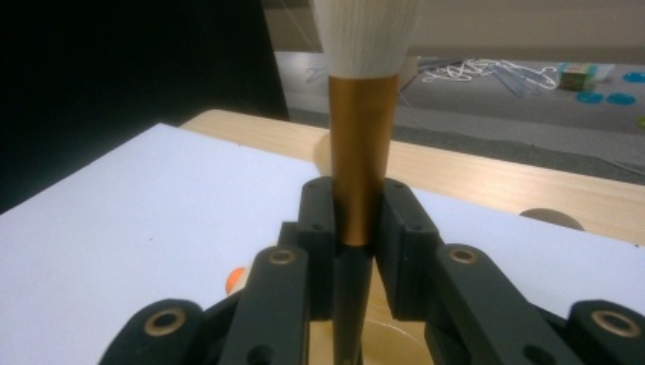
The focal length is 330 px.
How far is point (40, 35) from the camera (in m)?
0.76
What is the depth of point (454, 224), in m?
0.27
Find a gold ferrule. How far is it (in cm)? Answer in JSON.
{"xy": [361, 96], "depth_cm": 7.8}
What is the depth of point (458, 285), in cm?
6.1
